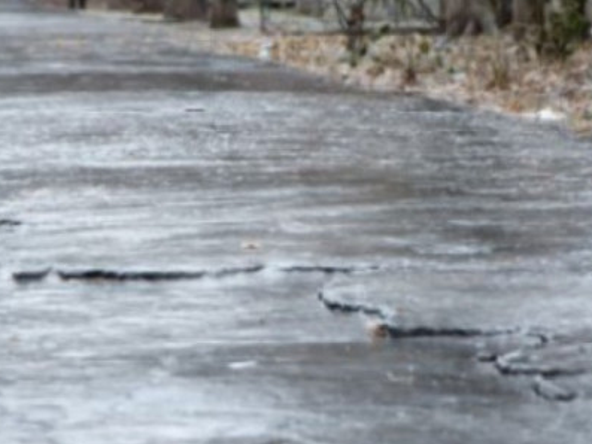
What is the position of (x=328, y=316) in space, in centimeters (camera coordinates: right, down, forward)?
(9, 26, 718)

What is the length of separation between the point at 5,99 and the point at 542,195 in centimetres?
819

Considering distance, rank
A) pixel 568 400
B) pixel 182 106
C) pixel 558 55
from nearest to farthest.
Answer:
pixel 568 400
pixel 182 106
pixel 558 55

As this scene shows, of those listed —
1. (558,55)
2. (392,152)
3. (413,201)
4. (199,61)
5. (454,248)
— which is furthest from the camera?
(199,61)

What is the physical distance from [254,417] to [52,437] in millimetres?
445

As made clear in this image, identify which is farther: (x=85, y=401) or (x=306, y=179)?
(x=306, y=179)

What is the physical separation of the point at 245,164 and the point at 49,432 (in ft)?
21.7

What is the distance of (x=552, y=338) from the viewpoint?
670 cm

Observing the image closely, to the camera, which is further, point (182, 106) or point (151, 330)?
point (182, 106)

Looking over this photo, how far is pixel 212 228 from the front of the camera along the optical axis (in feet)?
30.5

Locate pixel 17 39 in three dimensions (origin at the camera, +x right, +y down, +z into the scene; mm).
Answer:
(-3489, -2285, 32855)

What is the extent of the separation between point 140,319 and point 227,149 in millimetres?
5972

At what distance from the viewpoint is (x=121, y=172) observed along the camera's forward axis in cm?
1186

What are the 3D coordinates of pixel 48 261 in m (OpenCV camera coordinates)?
(-0.80, 0.13, 8.46)

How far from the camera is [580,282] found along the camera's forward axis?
775 centimetres

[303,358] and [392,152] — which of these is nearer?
[303,358]

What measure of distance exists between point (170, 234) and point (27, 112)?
750 cm

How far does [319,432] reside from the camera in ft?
18.1

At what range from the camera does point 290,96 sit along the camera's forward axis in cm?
1847

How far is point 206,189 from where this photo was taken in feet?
35.6

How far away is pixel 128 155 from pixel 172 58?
13174 mm

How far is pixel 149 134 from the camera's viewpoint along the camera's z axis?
14258 millimetres

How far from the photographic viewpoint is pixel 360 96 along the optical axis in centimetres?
1854
